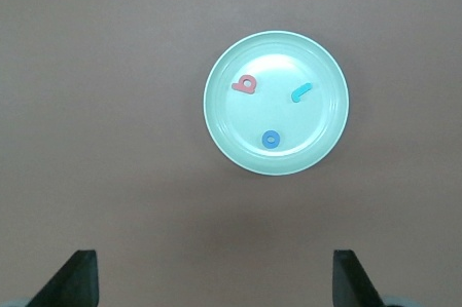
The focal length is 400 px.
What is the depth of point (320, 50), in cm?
53.7
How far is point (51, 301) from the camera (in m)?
0.11
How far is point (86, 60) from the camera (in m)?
0.57
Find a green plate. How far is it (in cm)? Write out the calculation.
Pixel: (276, 90)
Edges: (204, 103), (348, 103)
Apparent span = 348 - 204 = 144 px
Actual span: about 19.6 cm
Distance from the camera = focal length * actual span / apparent span = 400 * 19.6 / 144 = 54.4 cm
